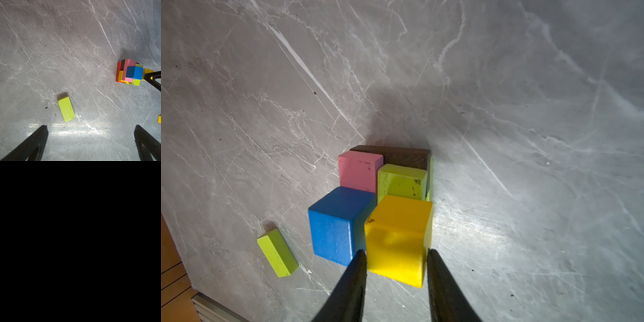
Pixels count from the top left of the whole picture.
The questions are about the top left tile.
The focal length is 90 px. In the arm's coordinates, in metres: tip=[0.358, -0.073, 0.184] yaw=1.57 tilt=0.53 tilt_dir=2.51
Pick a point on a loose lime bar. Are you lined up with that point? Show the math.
Loose lime bar: pixel (66, 109)
Where the gripper would land: (69, 95)
Gap right in the image ≈ -0.010 m
Gap up in the image ≈ -0.031 m
Image right, in the arm's axes = (cos(yaw), sin(yaw)) = (cos(1.57), sin(1.57)) = (0.001, 1.000)
Image up, in the arm's axes = (-sin(yaw), cos(yaw)) = (-1.000, 0.001)
Move = gap right · image right + gap up · image up = -0.010 · (0.001, 1.000) + (-0.031) · (-1.000, 0.001) = (0.031, -0.010) m
Target = tip + move = (0.358, -0.073) + (0.031, -0.010) = (0.389, -0.083) m
Distance to move = √(0.031² + (-0.010)²) = 0.033 m
Lined up (within 0.02 m)? 0.033 ≥ 0.02, so no
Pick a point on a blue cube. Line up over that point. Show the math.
Blue cube: pixel (134, 73)
Where the gripper would land: (69, 95)
Gap right in the image ≈ 0.154 m
Gap up in the image ≈ 0.058 m
Image right, in the arm's axes = (cos(yaw), sin(yaw)) = (cos(1.57), sin(1.57)) = (0.001, 1.000)
Image up, in the arm's axes = (-sin(yaw), cos(yaw)) = (-1.000, 0.001)
Move = gap right · image right + gap up · image up = 0.154 · (0.001, 1.000) + 0.058 · (-1.000, 0.001) = (-0.058, 0.154) m
Target = tip + move = (0.358, -0.073) + (-0.058, 0.154) = (0.300, 0.081) m
Distance to move = √((-0.058)² + 0.154²) = 0.165 m
Lined up already (within 0.02 m)? 0.165 ≥ 0.02, so no
